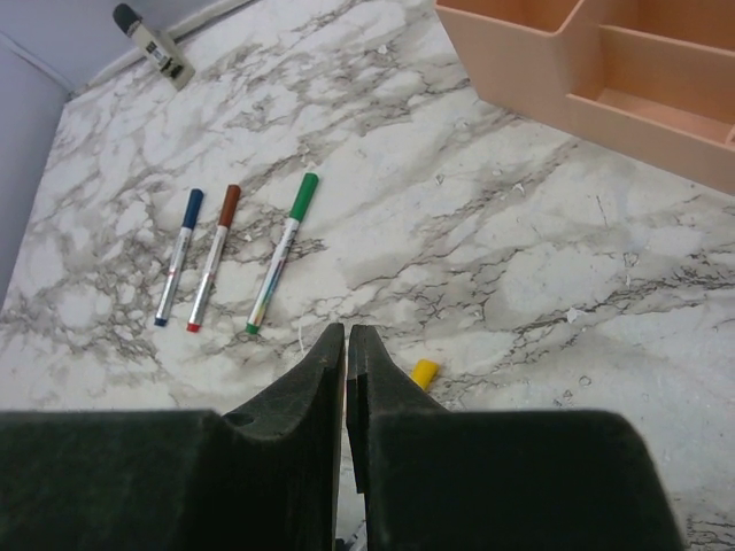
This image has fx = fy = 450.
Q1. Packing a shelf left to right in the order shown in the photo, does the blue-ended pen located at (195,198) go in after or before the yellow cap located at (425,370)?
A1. Before.

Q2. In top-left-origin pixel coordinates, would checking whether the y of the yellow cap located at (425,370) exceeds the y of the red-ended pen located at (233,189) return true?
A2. Yes.

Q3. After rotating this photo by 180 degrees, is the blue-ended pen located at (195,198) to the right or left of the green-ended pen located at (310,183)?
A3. Right.

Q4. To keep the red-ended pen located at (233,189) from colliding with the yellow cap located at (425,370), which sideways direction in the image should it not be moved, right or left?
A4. Right.

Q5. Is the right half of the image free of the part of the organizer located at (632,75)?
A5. No.

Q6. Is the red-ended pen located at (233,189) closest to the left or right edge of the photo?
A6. Left.

